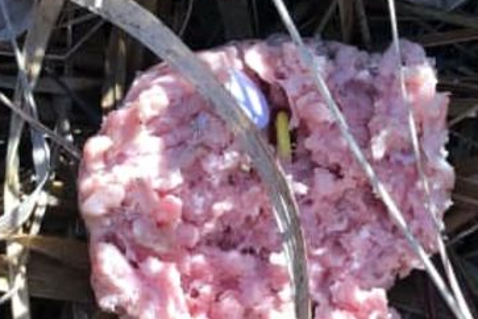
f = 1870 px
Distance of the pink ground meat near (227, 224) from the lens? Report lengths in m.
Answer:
0.390 m
